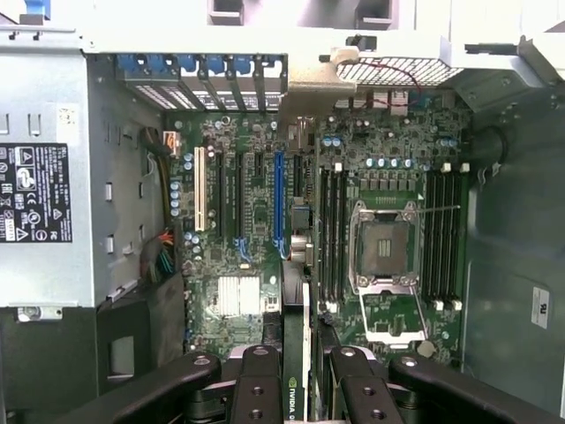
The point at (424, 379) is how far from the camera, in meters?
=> 0.090
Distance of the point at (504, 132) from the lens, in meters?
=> 0.317
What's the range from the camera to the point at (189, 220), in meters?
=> 0.367
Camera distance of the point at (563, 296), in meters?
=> 0.246
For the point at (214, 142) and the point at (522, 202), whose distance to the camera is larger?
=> point at (214, 142)
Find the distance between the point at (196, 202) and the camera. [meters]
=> 0.358
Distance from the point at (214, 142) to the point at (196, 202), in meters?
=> 0.066
